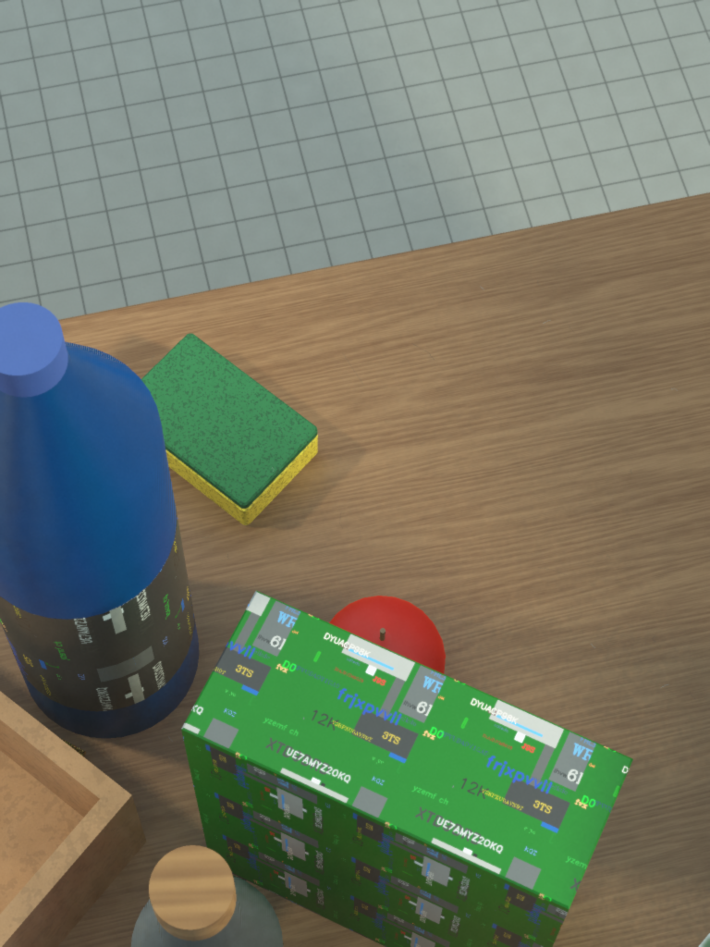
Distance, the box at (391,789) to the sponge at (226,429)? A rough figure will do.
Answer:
Somewhere around 31 cm.
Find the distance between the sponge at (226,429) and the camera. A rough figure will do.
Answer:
Roughly 100 cm from the viewpoint.
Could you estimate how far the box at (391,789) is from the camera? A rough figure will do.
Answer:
It's 74 cm away.
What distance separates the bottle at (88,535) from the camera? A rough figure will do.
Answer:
That's 75 cm.
